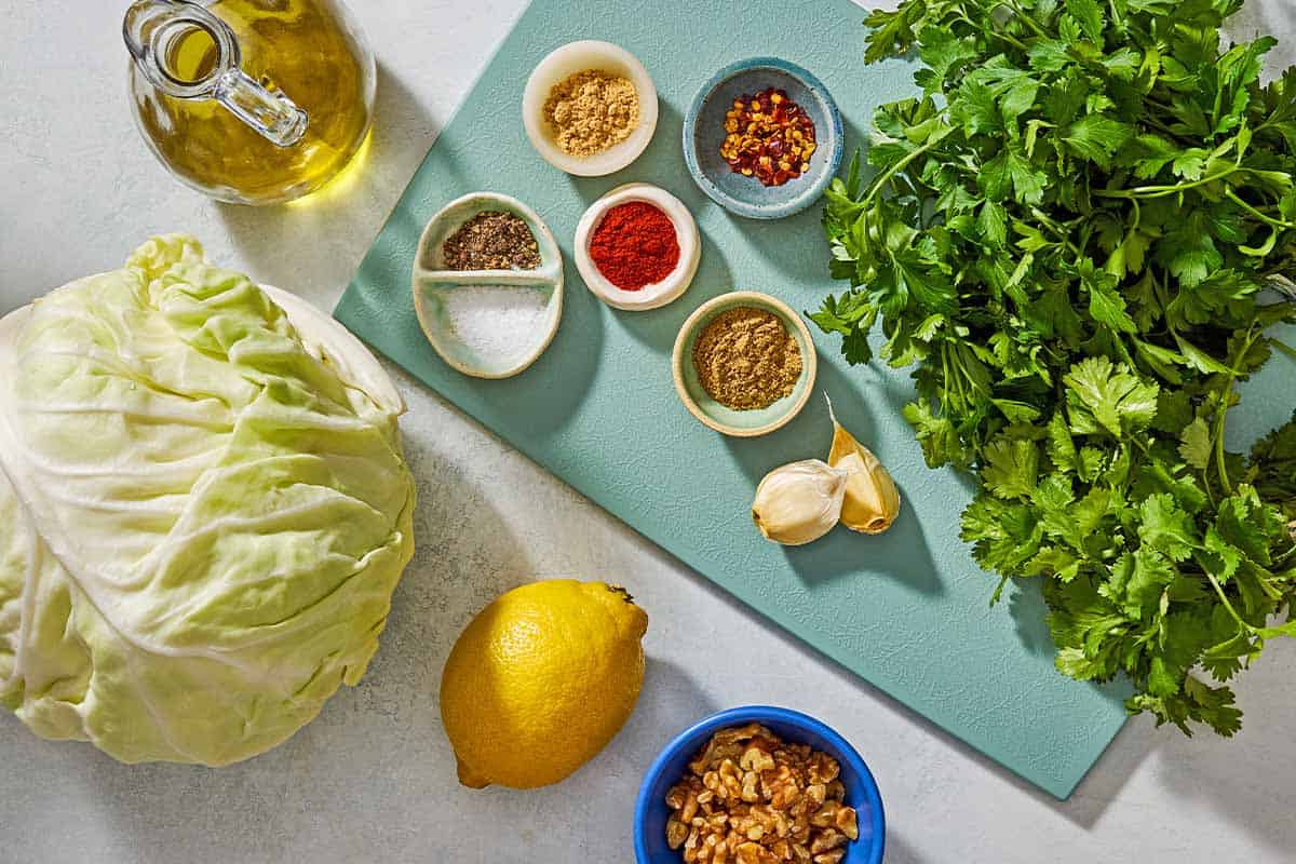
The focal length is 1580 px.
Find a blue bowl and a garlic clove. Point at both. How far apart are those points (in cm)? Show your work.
Blue bowl: at (714, 137), depth ≈ 59.9 cm
Garlic clove: at (862, 483), depth ≈ 58.6 cm
Gap across the image ≈ 14.1 cm
Depth gap = 59.9 − 58.6 = 1.3 cm
Straight-line distance = √(gap across the image² + depth gap²) = √(14.1² + 1.3²) = 14.2 cm
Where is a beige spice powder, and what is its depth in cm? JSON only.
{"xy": [746, 359], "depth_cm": 58.8}
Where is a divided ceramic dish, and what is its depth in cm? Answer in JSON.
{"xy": [456, 280], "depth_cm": 59.3}
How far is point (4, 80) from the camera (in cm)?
60.8
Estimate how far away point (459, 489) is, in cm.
60.6
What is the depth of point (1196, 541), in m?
0.516
